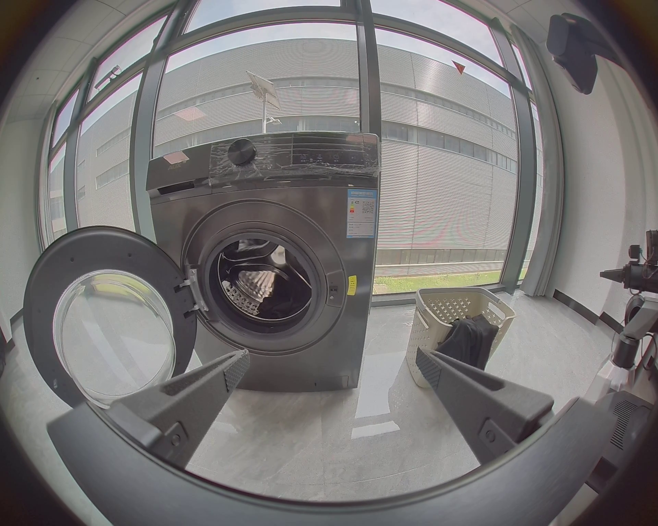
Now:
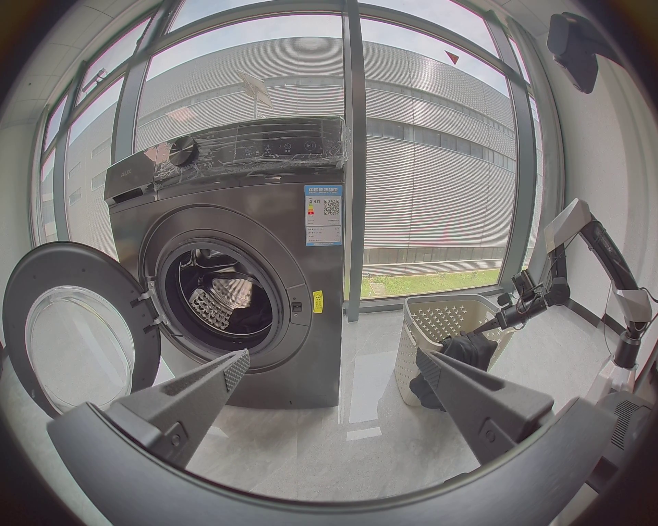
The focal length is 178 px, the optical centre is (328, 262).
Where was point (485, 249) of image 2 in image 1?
[488, 251]
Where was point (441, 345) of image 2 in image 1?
[451, 326]
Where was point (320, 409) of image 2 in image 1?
[340, 391]
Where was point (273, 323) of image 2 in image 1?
[310, 305]
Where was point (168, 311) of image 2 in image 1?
[208, 297]
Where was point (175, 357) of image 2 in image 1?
[210, 342]
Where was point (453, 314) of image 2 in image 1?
[459, 304]
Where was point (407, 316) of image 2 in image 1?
[419, 304]
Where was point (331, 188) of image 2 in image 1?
[368, 192]
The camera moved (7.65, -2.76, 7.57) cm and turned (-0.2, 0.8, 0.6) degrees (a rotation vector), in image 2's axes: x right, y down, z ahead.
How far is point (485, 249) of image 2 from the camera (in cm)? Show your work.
Same point in image 1: (488, 251)
Lens distortion: too large to triangulate
Depth by eye ≈ 113.9 cm
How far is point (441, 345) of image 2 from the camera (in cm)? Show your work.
Same point in image 1: (451, 326)
Lens distortion: too large to triangulate
Depth by eye ≈ 38.7 cm
